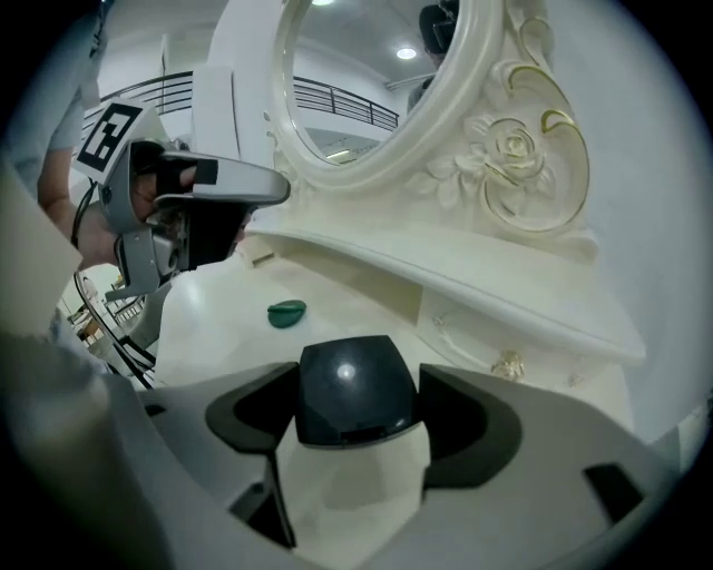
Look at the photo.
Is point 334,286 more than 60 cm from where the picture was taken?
Nope
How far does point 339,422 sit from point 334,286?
21.1 cm
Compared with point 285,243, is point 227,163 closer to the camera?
Yep
